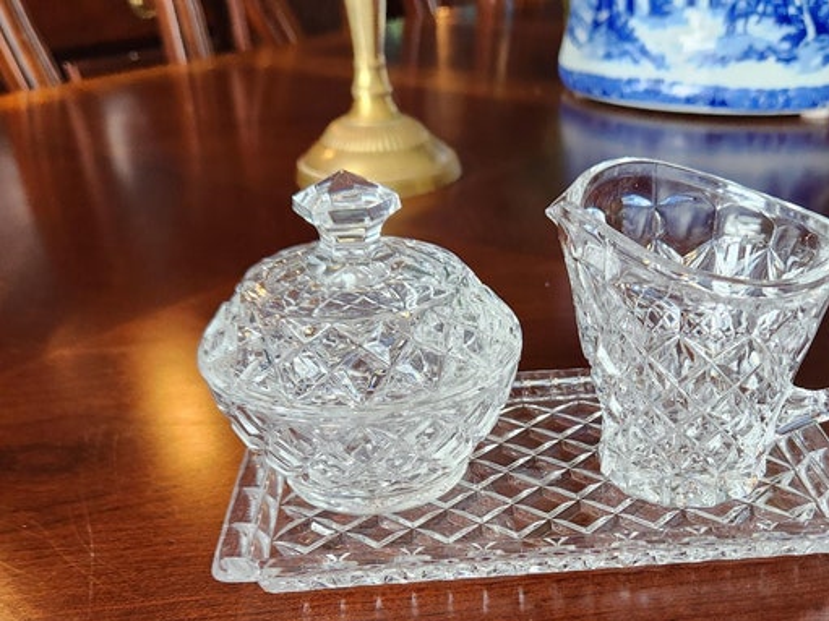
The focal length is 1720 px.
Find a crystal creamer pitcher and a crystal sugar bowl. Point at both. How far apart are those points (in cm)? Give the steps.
Crystal creamer pitcher: pixel (713, 321), depth ≈ 48.6 cm
Crystal sugar bowl: pixel (360, 357), depth ≈ 49.8 cm
Gap in the image plane ≈ 10.1 cm
Depth gap = 49.8 − 48.6 = 1.2 cm
Straight-line distance = √(gap in the image plane² + depth gap²) = √(10.1² + 1.2²) = 10.2 cm
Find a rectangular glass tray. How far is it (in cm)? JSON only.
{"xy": [539, 508], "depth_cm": 51.3}
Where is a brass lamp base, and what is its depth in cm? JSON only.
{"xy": [382, 154], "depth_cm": 78.8}
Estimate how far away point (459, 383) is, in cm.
48.9
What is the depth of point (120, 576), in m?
0.497
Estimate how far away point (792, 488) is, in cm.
51.3
